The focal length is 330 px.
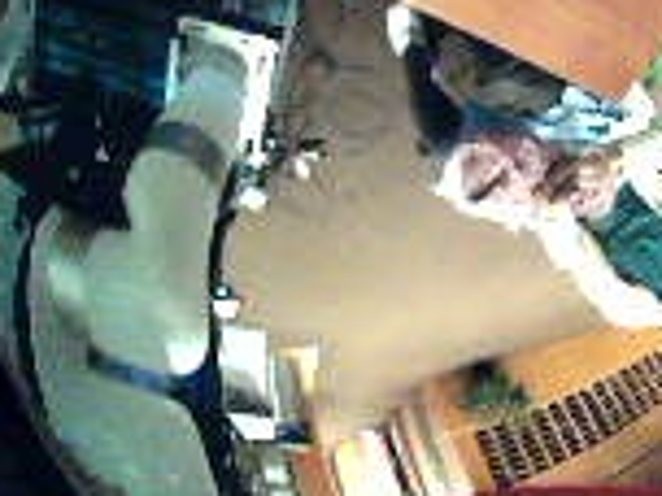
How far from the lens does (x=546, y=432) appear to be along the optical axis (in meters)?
3.782

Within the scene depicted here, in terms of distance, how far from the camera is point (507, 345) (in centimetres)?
390.6

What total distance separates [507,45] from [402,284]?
213.1cm

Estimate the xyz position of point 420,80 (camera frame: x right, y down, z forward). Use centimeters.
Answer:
(18.5, -40.0, 73.2)

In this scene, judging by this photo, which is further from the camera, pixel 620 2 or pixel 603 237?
pixel 603 237

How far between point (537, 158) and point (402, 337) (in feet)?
9.252

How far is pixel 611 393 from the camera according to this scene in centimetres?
361.9

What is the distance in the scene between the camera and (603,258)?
0.670 metres

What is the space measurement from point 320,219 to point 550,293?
2.397 meters

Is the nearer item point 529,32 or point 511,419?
point 529,32

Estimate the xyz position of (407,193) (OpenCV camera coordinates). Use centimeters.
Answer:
(35.2, -25.4, 159.8)

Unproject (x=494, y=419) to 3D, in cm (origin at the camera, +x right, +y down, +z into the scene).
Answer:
(175.4, 238.7, 401.4)

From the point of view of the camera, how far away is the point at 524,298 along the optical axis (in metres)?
2.749

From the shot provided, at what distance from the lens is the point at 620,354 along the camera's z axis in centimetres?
356.3

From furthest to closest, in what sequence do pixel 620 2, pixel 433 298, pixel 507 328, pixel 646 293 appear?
pixel 507 328 → pixel 433 298 → pixel 646 293 → pixel 620 2

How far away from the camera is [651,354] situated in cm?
346.0

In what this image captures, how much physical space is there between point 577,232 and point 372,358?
3.100 meters

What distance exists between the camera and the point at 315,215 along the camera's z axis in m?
1.741

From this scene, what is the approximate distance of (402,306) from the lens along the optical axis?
8.563 feet

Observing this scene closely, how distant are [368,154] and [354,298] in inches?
50.05

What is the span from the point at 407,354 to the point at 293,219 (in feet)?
7.708

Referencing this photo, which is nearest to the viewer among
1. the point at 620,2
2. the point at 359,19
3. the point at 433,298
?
the point at 620,2

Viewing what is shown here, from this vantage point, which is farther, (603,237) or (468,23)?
(603,237)
